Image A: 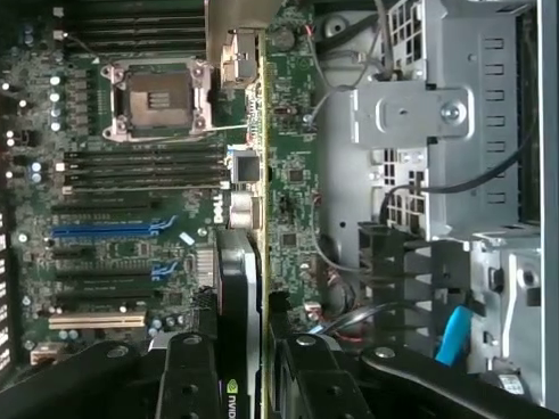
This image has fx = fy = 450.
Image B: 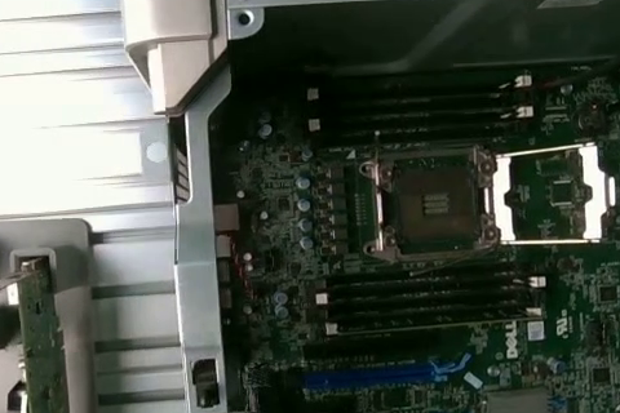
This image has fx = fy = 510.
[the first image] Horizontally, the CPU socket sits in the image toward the left.
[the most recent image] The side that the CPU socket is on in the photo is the right.
